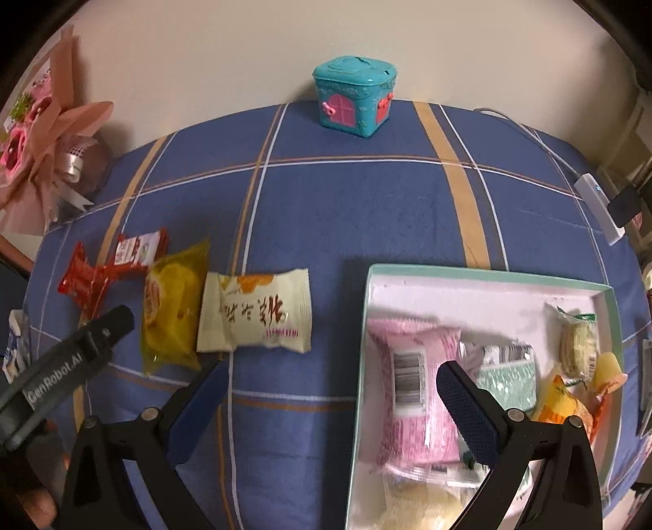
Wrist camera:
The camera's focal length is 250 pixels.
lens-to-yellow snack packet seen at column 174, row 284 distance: 16.5cm.
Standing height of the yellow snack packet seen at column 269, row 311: 1.9cm.
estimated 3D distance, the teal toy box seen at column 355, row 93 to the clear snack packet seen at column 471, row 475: 35.0cm.
